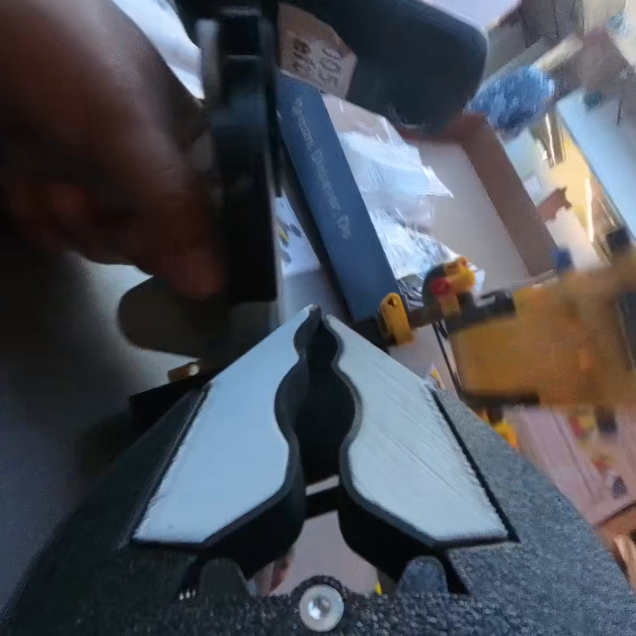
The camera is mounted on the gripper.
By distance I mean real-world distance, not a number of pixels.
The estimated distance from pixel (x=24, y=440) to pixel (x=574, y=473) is 625 mm.
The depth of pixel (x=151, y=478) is 72 mm.
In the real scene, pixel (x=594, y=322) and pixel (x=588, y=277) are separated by 17 mm, point to point.
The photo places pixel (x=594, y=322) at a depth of 141 mm.
